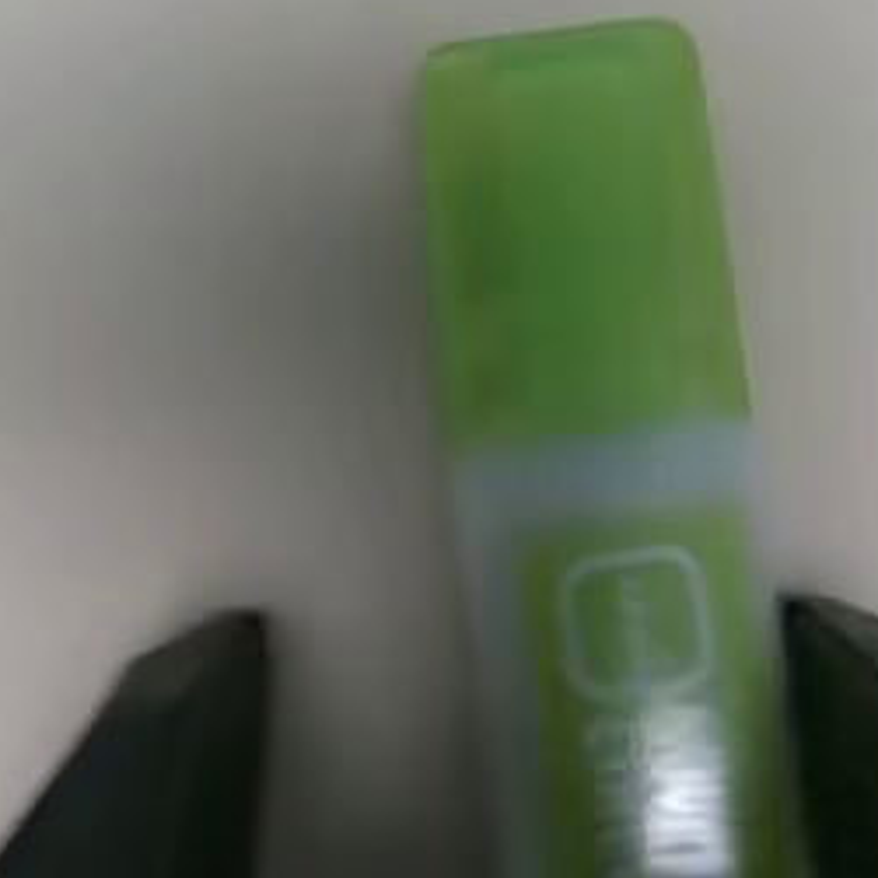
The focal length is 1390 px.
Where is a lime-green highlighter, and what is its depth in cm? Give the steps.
Pixel: (603, 463)
Edges: (469, 630), (768, 593)
Size in pixels = √((768 - 469)² + (630 - 593)²) = 301 px
True size ≈ 2.5 cm
Distance = focal length × true size / size in pixels = 1390 × 2.5 / 301 = 11.5 cm
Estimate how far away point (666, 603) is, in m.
0.114
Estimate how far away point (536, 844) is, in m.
0.115
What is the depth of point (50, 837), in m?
0.087
